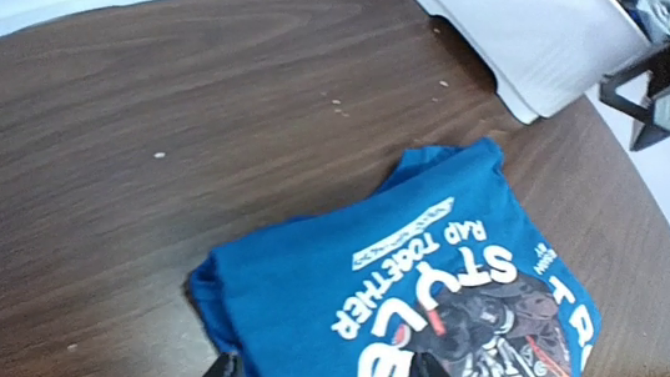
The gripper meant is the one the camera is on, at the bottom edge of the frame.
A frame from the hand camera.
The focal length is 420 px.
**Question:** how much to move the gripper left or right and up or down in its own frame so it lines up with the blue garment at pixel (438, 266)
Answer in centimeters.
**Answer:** right by 7 cm, down by 8 cm

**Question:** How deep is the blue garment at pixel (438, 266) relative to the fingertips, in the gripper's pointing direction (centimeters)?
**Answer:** 14 cm

